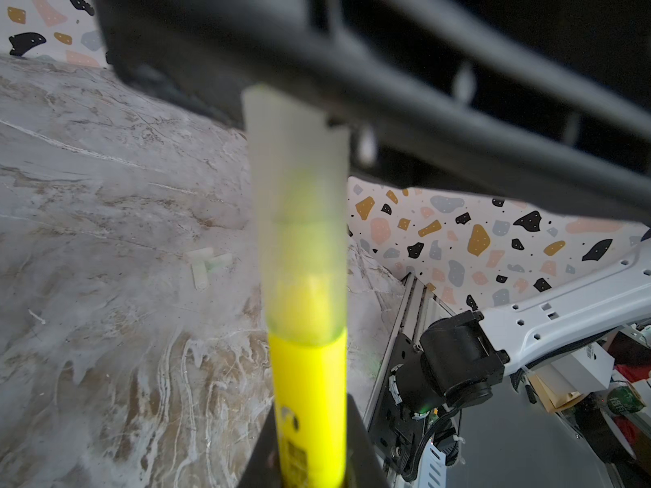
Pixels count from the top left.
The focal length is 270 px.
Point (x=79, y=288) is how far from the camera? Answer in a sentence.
From where the picture was taken, point (x=79, y=288) is about 10.2 in away.
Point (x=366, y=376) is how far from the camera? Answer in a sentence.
From where the picture was taken, point (x=366, y=376) is about 15.2 in away.
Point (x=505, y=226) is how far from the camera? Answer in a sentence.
From where the picture was taken, point (x=505, y=226) is about 22.4 in away.
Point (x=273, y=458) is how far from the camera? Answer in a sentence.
From where the picture was taken, point (x=273, y=458) is about 2.5 in away.
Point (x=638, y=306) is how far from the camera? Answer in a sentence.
From where the picture was taken, point (x=638, y=306) is about 11.0 in away.
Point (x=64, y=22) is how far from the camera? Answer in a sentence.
From where the picture was taken, point (x=64, y=22) is about 18.6 in away.
